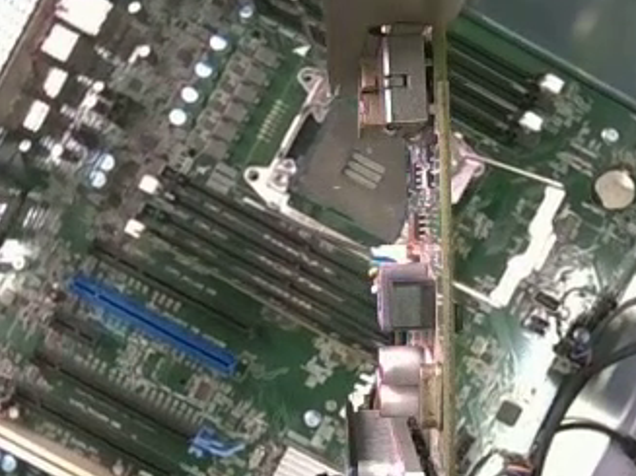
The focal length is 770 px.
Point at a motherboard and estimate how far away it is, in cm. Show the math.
Position in the image: (152, 377)
Edges: (8, 131), (520, 417)
Apparent size = √((520 − 8)² + (417 − 131)²) = 586 px
Actual size ≈ 28.6 cm
Distance = focal length × actual size ÷ apparent size = 770 × 28.6 ÷ 586 = 37.6 cm
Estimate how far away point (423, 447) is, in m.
0.131
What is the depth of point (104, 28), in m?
0.355
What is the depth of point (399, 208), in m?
0.377
